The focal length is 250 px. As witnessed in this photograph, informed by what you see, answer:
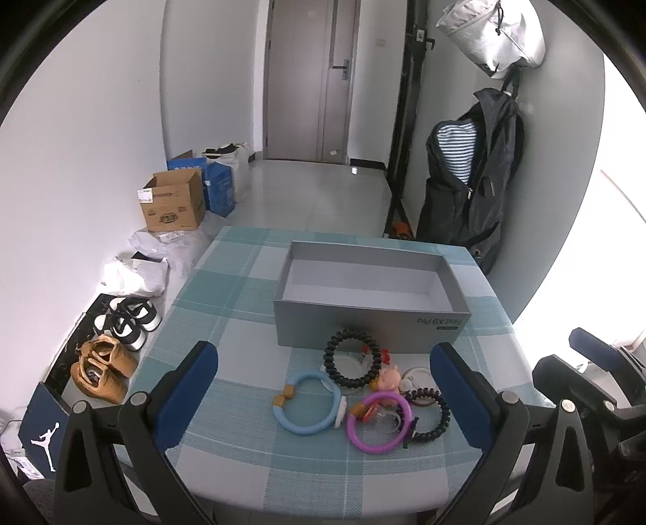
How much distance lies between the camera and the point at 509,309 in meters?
0.40

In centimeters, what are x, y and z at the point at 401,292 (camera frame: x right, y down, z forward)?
(10.0, 2.2, 30.3)

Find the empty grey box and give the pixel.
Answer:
(370, 301)

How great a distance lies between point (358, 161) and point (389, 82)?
2.880 feet

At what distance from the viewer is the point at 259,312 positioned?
27.0 centimetres

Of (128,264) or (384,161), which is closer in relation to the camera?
(128,264)

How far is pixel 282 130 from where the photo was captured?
6.983 feet

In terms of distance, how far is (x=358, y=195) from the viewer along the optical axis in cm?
167.3

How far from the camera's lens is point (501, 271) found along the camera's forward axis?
0.45 meters

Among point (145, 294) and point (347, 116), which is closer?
point (145, 294)

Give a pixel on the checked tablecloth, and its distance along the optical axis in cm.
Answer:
(226, 347), 22.8 cm

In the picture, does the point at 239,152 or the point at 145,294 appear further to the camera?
the point at 239,152

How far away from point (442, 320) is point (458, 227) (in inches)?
13.48

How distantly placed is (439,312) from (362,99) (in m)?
2.34

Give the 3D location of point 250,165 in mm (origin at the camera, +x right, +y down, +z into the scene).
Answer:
(-687, -1055, 2151)

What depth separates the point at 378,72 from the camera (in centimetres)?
164.1

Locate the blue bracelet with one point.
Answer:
(308, 409)

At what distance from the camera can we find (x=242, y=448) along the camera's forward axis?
0.15 m

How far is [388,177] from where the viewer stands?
2.05 m

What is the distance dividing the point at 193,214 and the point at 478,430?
1.08m
